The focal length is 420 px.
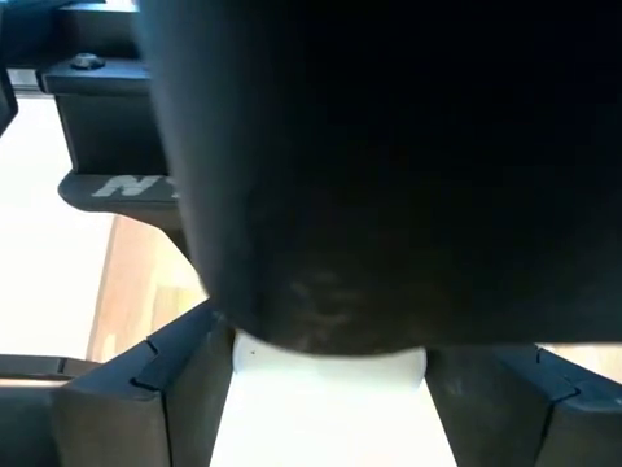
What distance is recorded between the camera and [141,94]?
0.08 metres

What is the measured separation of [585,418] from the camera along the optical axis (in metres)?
0.05

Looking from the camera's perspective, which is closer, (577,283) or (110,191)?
(577,283)

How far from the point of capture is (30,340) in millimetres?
278

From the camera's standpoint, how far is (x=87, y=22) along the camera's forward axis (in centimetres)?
7.7

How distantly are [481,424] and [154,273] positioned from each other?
427 mm

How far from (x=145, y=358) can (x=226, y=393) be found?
0.102ft

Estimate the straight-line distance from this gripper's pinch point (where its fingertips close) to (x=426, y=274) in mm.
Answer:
67

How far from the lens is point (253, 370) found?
0.334ft

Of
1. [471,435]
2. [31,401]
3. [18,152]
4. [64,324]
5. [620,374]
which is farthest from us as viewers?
[620,374]

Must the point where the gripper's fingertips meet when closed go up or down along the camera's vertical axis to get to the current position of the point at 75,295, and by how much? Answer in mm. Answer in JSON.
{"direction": "down", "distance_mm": 24}

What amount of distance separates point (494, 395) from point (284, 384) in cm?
5.1

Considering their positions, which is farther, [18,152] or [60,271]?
[18,152]

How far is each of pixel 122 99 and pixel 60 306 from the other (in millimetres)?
264

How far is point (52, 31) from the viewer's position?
7.5 cm

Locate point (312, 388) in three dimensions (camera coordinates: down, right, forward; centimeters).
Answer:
(3.9, 0.0, 10.4)

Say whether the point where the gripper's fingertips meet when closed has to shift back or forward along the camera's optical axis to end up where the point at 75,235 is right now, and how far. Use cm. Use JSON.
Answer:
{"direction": "forward", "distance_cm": 20.0}

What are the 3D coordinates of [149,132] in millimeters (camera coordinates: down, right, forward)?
(-21, -34, 86)

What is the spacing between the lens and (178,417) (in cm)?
6.4

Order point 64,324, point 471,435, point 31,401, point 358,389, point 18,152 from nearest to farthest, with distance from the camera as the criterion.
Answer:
point 31,401
point 471,435
point 358,389
point 64,324
point 18,152

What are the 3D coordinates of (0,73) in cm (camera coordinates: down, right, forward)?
(-2.8, -5.5, 7.1)

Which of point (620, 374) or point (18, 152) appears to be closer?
point (18, 152)

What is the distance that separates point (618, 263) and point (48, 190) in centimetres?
37.1

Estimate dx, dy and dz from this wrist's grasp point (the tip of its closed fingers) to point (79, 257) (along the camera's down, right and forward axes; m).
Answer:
(-0.002, -0.177, 0.193)

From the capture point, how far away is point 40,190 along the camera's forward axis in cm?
32.2

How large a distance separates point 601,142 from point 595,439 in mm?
38

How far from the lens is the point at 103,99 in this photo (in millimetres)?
79
